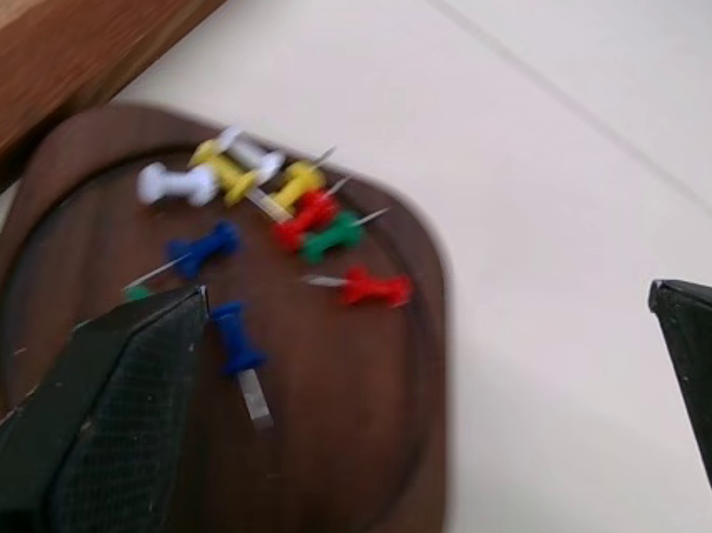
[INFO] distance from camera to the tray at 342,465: 14 cm
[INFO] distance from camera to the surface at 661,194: 26 cm
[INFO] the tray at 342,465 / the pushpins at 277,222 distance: 6 cm
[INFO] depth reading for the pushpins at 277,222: 16 cm
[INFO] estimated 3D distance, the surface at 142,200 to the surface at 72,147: 2 cm
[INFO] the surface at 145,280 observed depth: 14 cm
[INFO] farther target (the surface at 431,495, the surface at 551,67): the surface at 551,67
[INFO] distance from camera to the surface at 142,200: 14 cm
